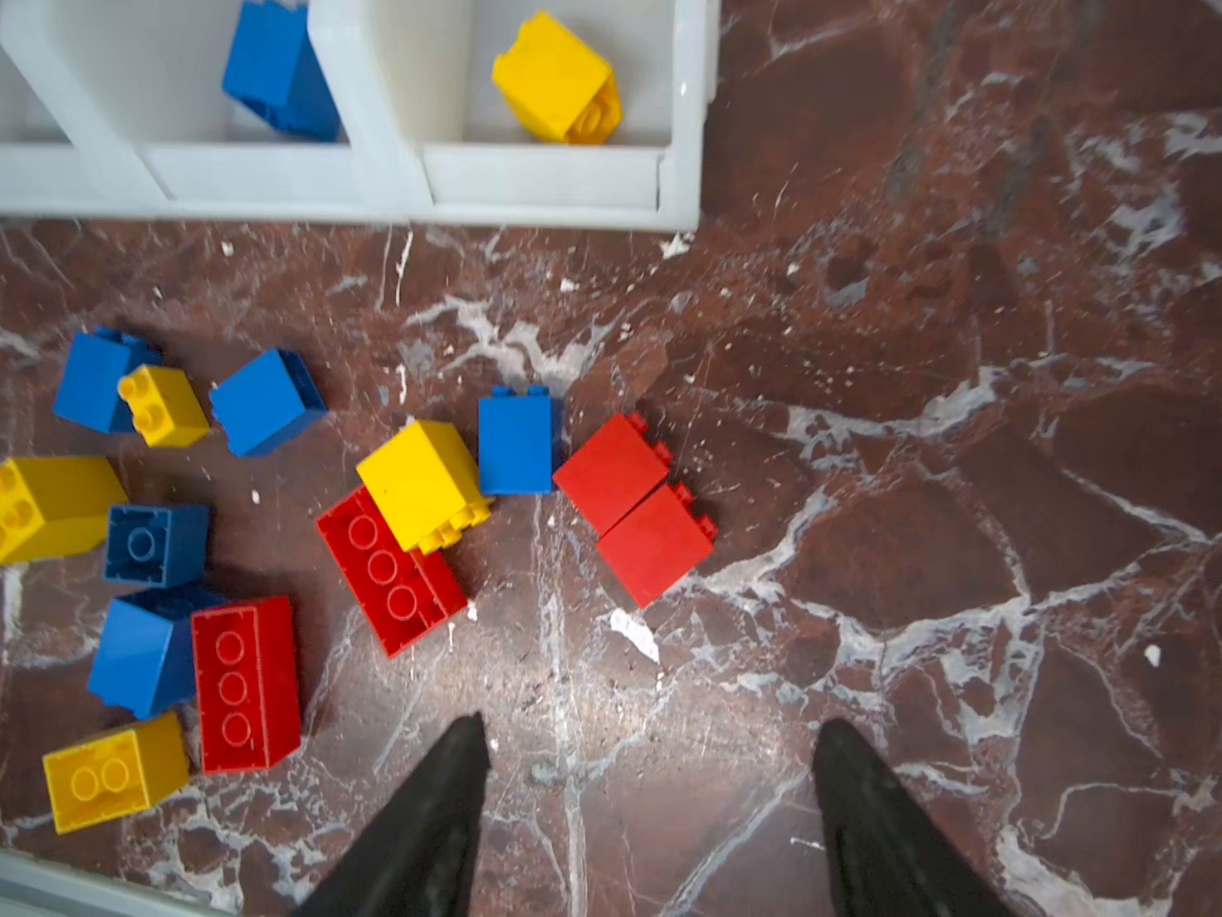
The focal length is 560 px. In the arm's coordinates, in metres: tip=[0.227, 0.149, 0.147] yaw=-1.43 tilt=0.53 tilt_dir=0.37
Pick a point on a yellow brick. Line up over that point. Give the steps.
Yellow brick: pixel (107, 777)
Going straight down, the gripper lands at: (693, 572)
Error right in the image ≈ -0.257 m
Error up in the image ≈ -0.090 m
Image right, in the arm's axes = (cos(yaw), sin(yaw)) = (cos(-1.43), sin(-1.43)) = (0.140, -0.990)
Image up, in the arm's axes = (-sin(yaw), cos(yaw)) = (0.990, 0.140)
Move = error right × image right + error up × image up = -0.257 × (0.140, -0.990) + (-0.090) × (0.990, 0.140) = (-0.125, 0.242) m
New position = tip + move = (0.227, 0.149) + (-0.125, 0.242) = (0.102, 0.391) m
Length of the move = √((-0.125)² + 0.242²) = 0.272 m
Lined up before moving (within 0.02 m)? 0.272 ≥ 0.02, so no
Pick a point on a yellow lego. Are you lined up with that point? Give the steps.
Yellow lego: pixel (35, 510)
Going straight down, the gripper lands at: (693, 572)
Error right in the image ≈ -0.279 m
Error up in the image ≈ 0.020 m
Image right, in the arm's axes = (cos(yaw), sin(yaw)) = (cos(-1.43), sin(-1.43)) = (0.140, -0.990)
Image up, in the arm's axes = (-sin(yaw), cos(yaw)) = (0.990, 0.140)
Move = error right × image right + error up × image up = -0.279 × (0.140, -0.990) + 0.020 × (0.990, 0.140) = (-0.019, 0.279) m
New position = tip + move = (0.227, 0.149) + (-0.019, 0.279) = (0.208, 0.428) m
Length of the move = √((-0.019)² + 0.279²) = 0.280 m
Lined up (within 0.02 m)? 0.280 ≥ 0.02, so no
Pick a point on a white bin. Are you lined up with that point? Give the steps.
White bin: pixel (85, 119)
Going straight down, the gripper lands at: (693, 572)
Error right in the image ≈ -0.232 m
Error up in the image ≈ 0.163 m
Image right, in the arm's axes = (cos(yaw), sin(yaw)) = (cos(-1.43), sin(-1.43)) = (0.140, -0.990)
Image up, in the arm's axes = (-sin(yaw), cos(yaw)) = (0.990, 0.140)
Move = error right × image right + error up × image up = -0.232 × (0.140, -0.990) + 0.163 × (0.990, 0.140) = (0.129, 0.253) m
New position = tip + move = (0.227, 0.149) + (0.129, 0.253) = (0.356, 0.402) m
Length of the move = √(0.129² + 0.253²) = 0.284 m
Lined up (within 0.02 m)? 0.284 ≥ 0.02, so no
